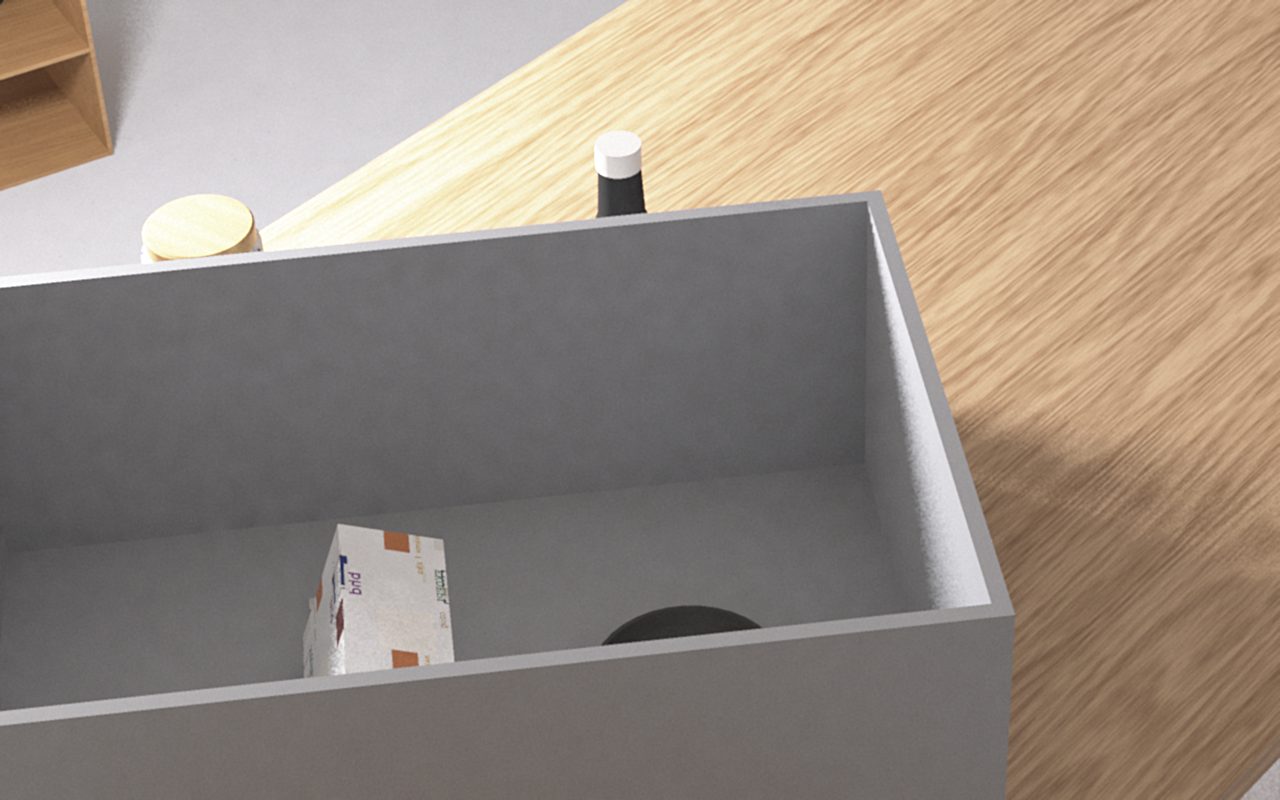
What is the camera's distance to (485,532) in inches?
76.40

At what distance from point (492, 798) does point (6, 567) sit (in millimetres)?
499

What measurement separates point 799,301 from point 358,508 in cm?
32.9

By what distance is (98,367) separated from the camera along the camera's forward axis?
6.092 ft

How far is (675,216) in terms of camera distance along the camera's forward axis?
72.43 inches

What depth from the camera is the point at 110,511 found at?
1.931m

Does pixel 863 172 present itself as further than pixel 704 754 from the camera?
Yes

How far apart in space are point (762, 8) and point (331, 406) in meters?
0.715

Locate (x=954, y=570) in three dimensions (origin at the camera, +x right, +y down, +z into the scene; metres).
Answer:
(0.179, 0.097, 1.658)

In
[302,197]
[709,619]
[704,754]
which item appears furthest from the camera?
[302,197]

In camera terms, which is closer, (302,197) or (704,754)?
(704,754)

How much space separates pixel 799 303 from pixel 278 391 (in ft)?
1.122

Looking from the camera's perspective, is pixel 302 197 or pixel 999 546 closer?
pixel 999 546

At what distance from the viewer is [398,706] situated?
153.3 cm

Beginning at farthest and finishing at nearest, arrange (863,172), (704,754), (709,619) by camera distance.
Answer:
1. (863,172)
2. (709,619)
3. (704,754)

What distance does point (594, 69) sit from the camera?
2.388 m

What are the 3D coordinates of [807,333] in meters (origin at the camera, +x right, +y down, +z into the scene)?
(0.110, -0.043, 1.905)

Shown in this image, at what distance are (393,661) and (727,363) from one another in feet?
1.125

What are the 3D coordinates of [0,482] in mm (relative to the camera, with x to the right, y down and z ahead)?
(-418, 54, 1906)

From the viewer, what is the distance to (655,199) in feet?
7.348

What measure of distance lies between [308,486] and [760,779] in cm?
46.9

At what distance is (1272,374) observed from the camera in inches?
80.38

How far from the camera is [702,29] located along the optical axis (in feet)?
7.972
